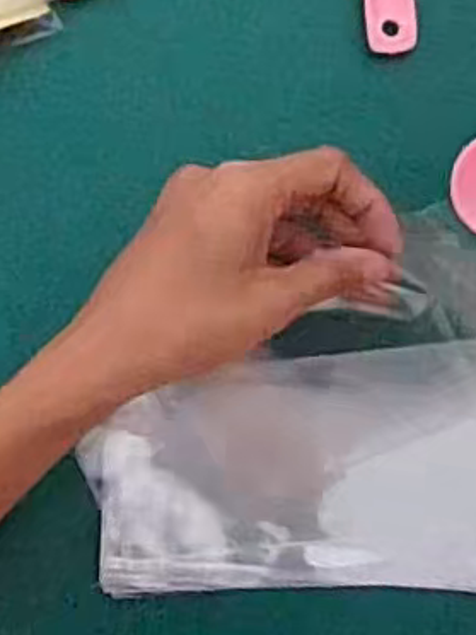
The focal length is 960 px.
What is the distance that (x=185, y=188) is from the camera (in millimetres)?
328

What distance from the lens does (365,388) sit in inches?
15.10

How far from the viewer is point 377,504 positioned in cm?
38.2

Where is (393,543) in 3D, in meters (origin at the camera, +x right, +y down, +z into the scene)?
(0.061, 0.087, 0.379)

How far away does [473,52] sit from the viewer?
0.390m

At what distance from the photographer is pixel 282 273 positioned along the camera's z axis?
12.60 inches

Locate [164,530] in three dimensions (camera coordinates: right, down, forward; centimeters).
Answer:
(-2.8, 8.1, 37.7)

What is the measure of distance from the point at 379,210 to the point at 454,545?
13.3 cm

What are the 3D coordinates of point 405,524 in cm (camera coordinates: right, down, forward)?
(6.5, 8.0, 37.9)

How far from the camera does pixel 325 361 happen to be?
1.260ft

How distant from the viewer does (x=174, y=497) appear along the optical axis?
14.95 inches

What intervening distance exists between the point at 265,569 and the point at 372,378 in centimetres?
8.6

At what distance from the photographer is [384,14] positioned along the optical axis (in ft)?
1.271

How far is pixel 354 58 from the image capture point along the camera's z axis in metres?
0.396
